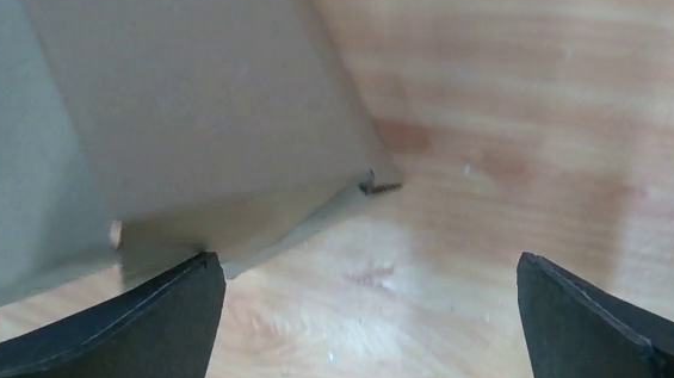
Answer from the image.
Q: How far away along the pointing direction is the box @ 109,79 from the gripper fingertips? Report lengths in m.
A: Close to 0.014 m.
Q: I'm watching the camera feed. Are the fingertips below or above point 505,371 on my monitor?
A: The fingertips appear above point 505,371 in the 2D image.
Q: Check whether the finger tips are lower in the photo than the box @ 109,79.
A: Yes.
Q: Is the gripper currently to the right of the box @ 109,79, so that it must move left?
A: yes
